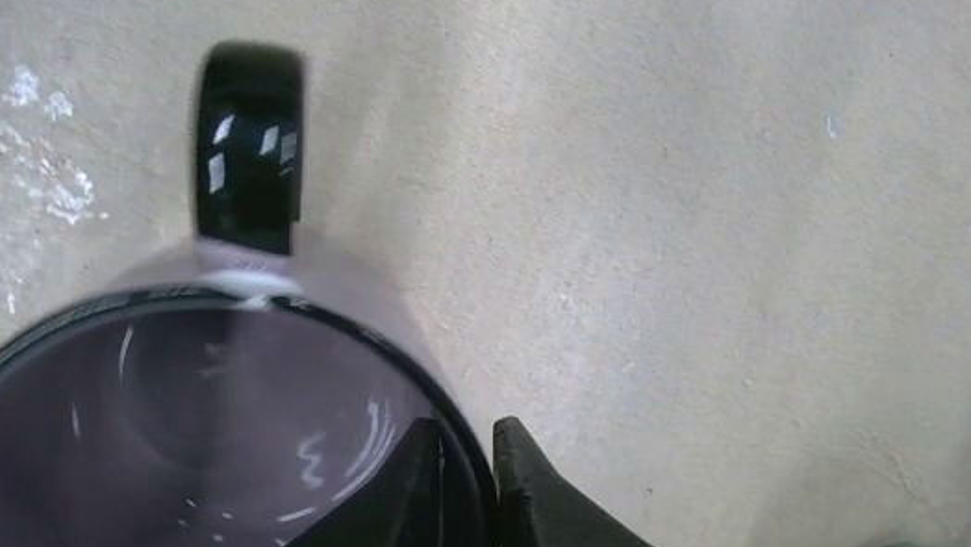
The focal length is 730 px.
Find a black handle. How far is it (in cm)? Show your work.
Location: (247, 152)
Edge pixels: (195, 149), (301, 149)
Size in the image = 301 - 195 = 106 px
Actual size: about 1.5 cm
Depth = focal length * actual size / size in the image = 730 * 1.5 / 106 = 10.3 cm
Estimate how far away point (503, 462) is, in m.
0.118
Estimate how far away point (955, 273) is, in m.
0.221
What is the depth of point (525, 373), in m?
0.206
